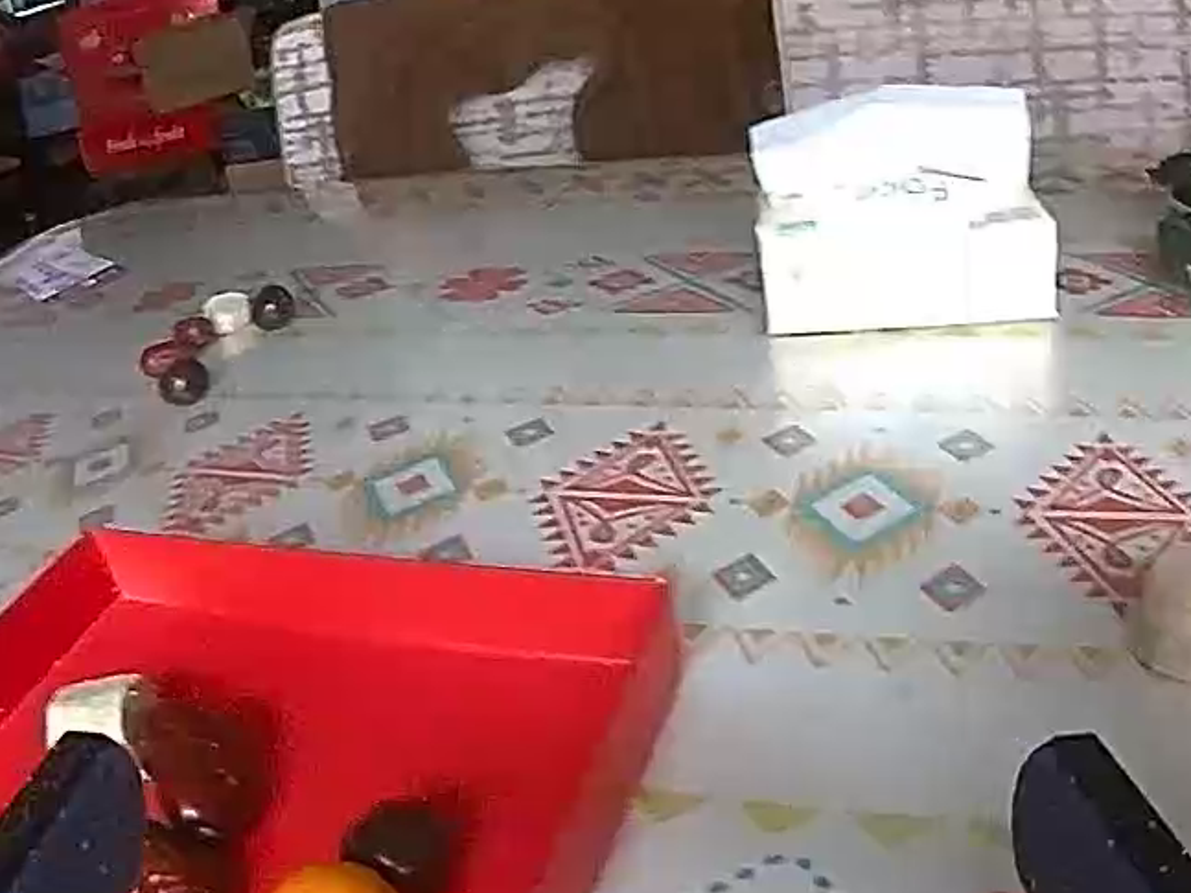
Q: When the red tray seen at x=508, y=698 is moved to the white tissue box seen at x=948, y=267, does it go right or left in the photo?
A: Right
Q: Judging by the image, which way, down or up, should the red tray seen at x=508, y=698 go to reach the white tissue box seen at x=948, y=267?
A: Up
Q: If the gripper picked up the red tray seen at x=508, y=698, would it bring it closer to the camera or farther from the camera to place it at the white tissue box seen at x=948, y=267?
A: Farther
Q: Quick check: is the white tissue box seen at x=948, y=267 less than 0.03 m wide? (Y/N)
A: N
